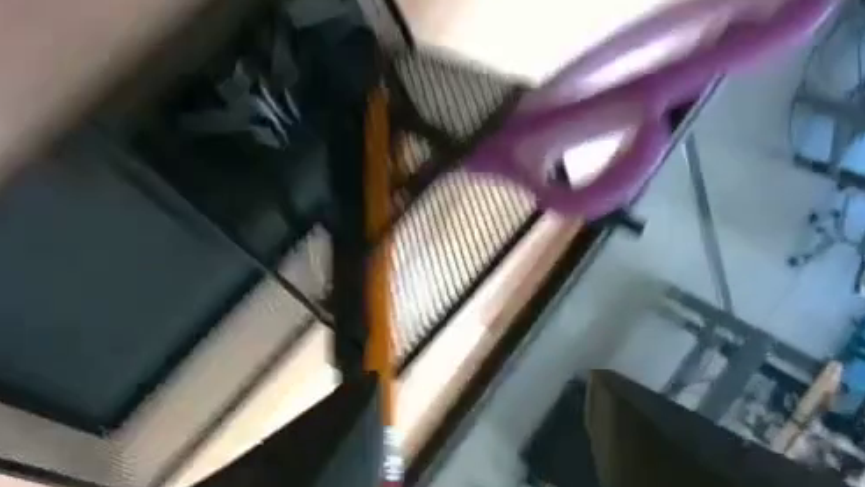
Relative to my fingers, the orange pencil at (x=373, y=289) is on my left.
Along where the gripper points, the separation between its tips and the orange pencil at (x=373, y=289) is 84 mm.
